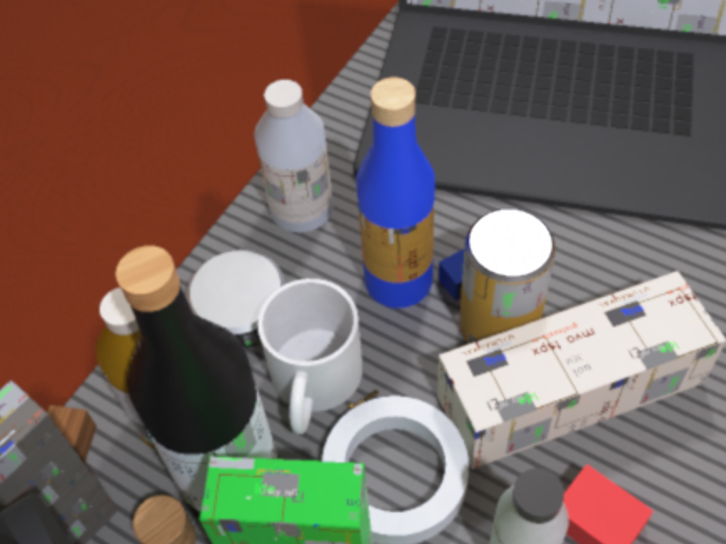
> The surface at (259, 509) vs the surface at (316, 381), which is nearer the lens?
the surface at (259, 509)
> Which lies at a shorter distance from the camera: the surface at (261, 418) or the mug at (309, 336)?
the surface at (261, 418)
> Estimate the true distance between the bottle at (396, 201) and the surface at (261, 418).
0.189 meters
